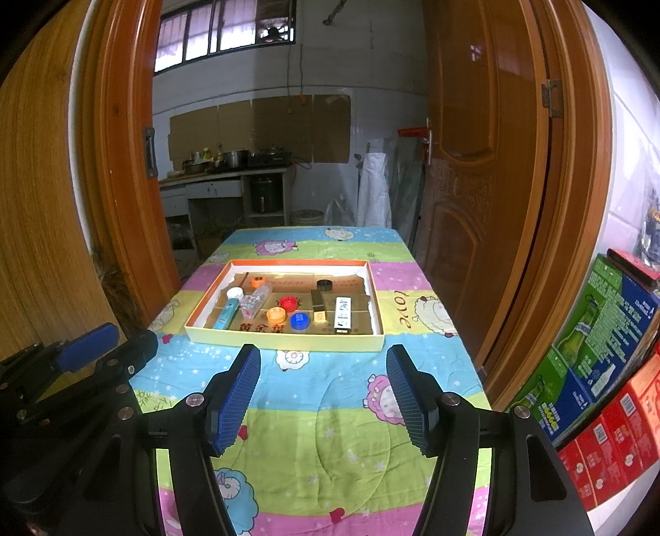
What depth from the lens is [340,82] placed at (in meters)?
1.771

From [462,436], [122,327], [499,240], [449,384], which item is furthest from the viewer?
[499,240]

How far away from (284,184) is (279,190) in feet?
0.331

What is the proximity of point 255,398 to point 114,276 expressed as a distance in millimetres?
331

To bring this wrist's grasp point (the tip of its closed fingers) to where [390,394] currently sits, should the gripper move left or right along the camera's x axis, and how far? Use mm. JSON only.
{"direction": "right", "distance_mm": 80}

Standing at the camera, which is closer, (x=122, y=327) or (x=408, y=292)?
(x=122, y=327)

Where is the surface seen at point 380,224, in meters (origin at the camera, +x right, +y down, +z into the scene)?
(0.378, -0.394, 1.676)

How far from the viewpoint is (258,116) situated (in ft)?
6.305

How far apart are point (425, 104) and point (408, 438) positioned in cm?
260.0

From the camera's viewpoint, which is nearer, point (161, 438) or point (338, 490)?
point (161, 438)

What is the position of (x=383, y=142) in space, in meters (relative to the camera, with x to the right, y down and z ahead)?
(0.535, -1.298, 2.066)

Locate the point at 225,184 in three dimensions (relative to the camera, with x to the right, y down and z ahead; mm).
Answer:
(-761, -743, 1738)

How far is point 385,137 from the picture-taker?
2037mm

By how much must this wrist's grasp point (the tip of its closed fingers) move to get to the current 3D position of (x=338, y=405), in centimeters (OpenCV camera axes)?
(1.4, 10.9, 14.9)

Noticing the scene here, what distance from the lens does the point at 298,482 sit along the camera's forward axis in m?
0.194

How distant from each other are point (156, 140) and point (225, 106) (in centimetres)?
86.0

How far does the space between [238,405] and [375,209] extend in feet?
5.516

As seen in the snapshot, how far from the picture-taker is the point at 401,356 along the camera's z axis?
111 millimetres

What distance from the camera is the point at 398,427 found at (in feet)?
0.815

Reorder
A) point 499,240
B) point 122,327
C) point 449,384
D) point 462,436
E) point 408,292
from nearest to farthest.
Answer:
point 462,436
point 449,384
point 122,327
point 408,292
point 499,240

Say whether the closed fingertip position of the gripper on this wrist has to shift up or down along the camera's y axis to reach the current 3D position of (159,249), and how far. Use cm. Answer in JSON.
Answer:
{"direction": "up", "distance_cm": 10.2}

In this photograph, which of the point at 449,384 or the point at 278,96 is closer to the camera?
the point at 449,384

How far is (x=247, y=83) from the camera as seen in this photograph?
68.80 inches

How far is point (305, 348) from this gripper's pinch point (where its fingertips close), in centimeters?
23.3

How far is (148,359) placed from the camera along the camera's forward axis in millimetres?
125

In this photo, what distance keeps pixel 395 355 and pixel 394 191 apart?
1.893m

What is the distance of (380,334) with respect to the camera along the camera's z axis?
0.361 meters
